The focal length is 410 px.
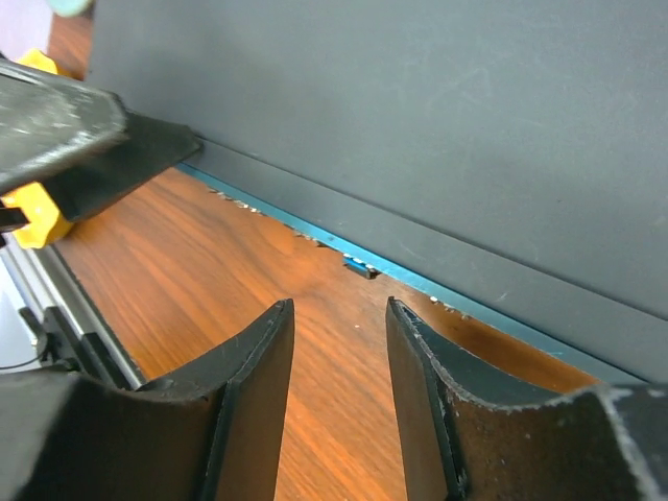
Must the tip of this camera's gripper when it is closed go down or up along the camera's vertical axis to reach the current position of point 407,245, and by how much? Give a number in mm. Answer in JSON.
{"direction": "up", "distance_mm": 22}

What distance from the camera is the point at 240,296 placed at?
0.828ft

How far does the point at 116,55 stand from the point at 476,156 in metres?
0.24

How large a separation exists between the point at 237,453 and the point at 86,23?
1.470 feet

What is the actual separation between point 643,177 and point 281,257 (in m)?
0.17

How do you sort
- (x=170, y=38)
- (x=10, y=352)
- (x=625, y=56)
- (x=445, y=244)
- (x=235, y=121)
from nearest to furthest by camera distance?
(x=625, y=56) < (x=445, y=244) < (x=235, y=121) < (x=170, y=38) < (x=10, y=352)

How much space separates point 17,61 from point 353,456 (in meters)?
0.53

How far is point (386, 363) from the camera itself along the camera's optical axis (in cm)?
19.1

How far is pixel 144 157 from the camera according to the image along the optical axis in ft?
0.64

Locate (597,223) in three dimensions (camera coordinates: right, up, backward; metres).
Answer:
(0.063, 0.008, -0.101)

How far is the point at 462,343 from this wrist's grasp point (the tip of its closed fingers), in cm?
5.7

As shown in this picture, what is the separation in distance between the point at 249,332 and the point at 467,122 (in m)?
0.09

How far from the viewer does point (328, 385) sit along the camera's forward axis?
0.21 metres

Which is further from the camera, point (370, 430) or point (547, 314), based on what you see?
point (370, 430)

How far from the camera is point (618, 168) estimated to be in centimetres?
9.8

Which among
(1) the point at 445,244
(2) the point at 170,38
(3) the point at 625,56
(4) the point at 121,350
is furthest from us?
(4) the point at 121,350

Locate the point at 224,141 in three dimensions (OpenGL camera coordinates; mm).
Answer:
(-55, 54, -190)

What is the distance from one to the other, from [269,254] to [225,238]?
0.135ft

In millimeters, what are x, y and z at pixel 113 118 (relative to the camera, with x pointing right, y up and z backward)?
(-65, 39, -115)

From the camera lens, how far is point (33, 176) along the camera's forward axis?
0.11 m

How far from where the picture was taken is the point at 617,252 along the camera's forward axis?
0.10m

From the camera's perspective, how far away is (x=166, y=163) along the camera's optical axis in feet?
0.65

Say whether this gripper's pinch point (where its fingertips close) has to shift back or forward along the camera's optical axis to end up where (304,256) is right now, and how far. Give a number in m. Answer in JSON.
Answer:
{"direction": "forward", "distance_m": 0.070}

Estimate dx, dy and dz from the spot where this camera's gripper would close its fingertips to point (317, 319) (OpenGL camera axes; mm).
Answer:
(-11, -15, -66)

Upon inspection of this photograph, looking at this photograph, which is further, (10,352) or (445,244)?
(10,352)

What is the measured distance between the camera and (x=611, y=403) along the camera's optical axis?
3.2 cm

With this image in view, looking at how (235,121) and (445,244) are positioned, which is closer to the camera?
(445,244)
